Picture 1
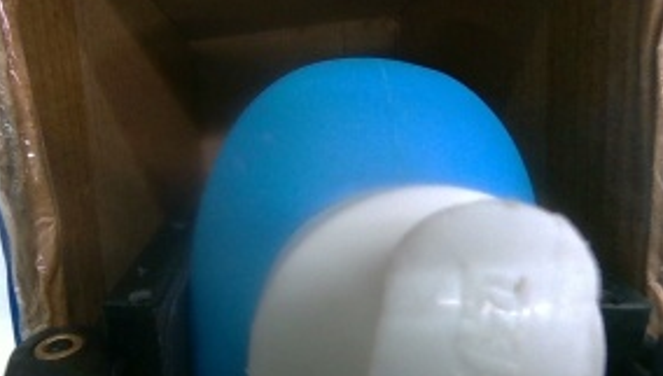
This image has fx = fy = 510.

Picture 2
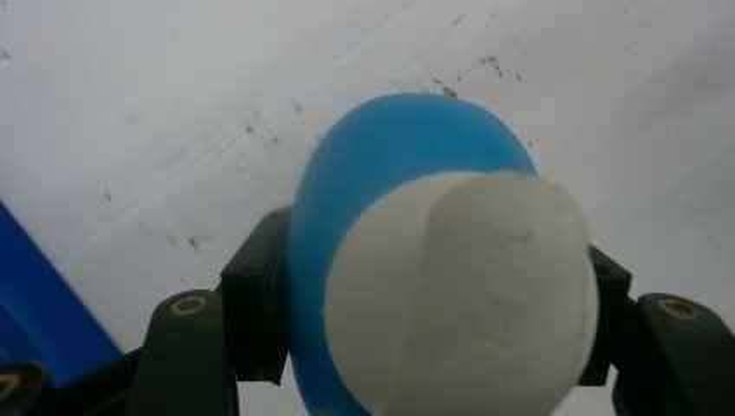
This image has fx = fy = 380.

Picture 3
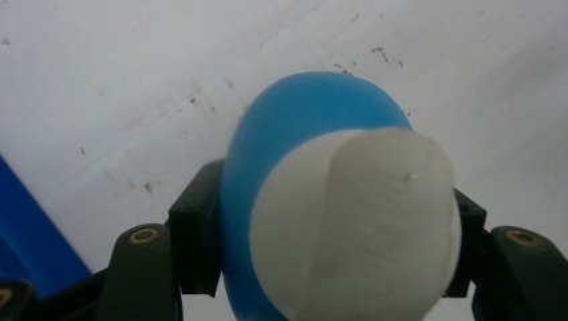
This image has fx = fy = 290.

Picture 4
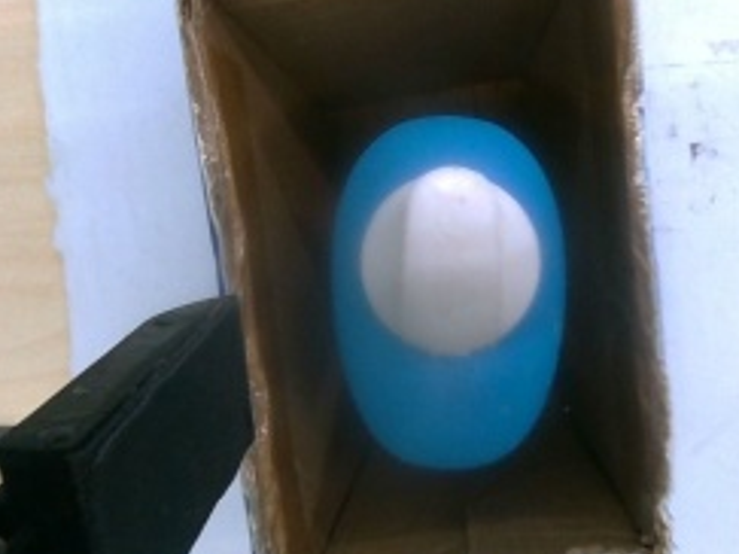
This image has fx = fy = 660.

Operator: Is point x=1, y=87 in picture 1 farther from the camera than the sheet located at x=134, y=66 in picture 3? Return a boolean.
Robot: False
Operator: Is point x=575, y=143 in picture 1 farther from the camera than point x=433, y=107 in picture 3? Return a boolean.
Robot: False
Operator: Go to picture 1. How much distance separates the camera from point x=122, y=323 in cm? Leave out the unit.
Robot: 6.6
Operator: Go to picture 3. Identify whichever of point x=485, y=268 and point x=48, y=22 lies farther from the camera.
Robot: point x=48, y=22
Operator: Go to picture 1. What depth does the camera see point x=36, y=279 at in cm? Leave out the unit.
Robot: 6.7
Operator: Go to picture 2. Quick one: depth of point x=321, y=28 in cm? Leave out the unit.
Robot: 22.5
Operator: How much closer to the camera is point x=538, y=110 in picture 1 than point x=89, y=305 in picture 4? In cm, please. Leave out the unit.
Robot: 23.3
